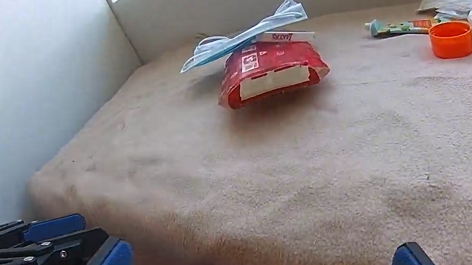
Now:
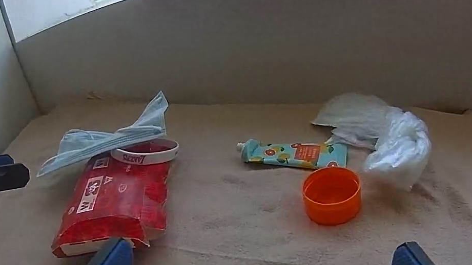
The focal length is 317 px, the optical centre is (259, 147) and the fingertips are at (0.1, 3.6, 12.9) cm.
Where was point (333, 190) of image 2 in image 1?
[452, 32]
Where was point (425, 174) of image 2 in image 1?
out of view
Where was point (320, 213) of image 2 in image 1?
[446, 47]
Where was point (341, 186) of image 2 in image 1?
[456, 30]
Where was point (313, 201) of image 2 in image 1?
[439, 37]
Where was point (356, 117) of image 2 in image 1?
out of view
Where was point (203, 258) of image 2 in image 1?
[366, 84]
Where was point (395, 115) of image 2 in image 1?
out of view
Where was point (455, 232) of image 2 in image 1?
out of view
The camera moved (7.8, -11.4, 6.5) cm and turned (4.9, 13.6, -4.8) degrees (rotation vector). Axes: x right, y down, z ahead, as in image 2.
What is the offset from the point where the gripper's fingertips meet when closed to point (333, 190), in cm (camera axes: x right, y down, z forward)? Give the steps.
Match in image 1: (452, 32)
Lens distortion: too large to triangulate
Depth by eye ≈ 26.9 cm
Right of the camera ≈ 6.5 cm
Down from the camera ≈ 3.7 cm
From the fingertips = (right, down, depth) − fingertips = (6.5, 3.7, 26.9) − (0.1, 3.6, 12.9) = (6.4, 0.1, 14.0) cm
Between the fingers? no
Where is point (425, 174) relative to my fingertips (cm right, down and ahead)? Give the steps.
Match in image 1: out of view, so can't triangulate
Depth by eye ≈ 27.1 cm
Right of the camera ≈ 15.7 cm
Down from the camera ≈ 2.5 cm
From the fingertips = (right, down, depth) − fingertips = (15.7, 2.5, 27.1) − (0.1, 3.6, 12.9) = (15.6, -1.1, 14.2) cm
Between the fingers? no
